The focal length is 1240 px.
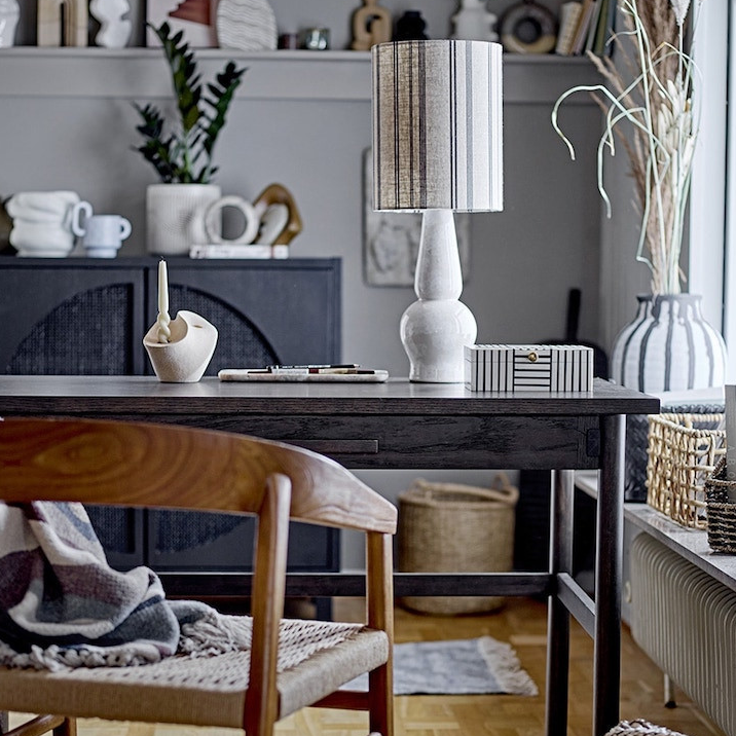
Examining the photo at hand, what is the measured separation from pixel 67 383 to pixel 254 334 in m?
1.34

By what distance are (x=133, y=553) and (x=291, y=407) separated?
1726mm

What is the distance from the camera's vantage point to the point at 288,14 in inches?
158

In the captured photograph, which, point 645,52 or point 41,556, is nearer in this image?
point 41,556

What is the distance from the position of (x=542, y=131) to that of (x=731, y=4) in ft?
3.33

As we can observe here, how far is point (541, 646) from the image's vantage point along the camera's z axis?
3405 millimetres

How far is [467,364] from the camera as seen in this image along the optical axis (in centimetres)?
221

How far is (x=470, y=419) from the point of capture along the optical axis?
78.9 inches

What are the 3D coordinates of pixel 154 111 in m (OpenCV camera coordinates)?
(-0.67, -0.80, 3.91)

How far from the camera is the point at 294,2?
13.2 ft

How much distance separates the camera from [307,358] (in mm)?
3565

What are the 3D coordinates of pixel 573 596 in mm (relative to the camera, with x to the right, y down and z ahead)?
(387, 432, 2339)

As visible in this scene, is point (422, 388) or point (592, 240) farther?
point (592, 240)

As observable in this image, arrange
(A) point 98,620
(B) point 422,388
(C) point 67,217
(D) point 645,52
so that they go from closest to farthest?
1. (A) point 98,620
2. (B) point 422,388
3. (D) point 645,52
4. (C) point 67,217

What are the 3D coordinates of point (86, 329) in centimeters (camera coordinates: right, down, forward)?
(-80, -11, 354)

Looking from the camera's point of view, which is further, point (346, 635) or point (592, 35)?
point (592, 35)

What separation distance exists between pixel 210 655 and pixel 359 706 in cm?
33

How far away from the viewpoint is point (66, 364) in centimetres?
354

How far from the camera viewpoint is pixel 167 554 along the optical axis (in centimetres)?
357

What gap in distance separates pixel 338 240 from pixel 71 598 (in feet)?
8.94

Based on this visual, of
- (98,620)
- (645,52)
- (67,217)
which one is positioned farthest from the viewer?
(67,217)

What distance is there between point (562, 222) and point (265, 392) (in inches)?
88.2

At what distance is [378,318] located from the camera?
4.10 metres
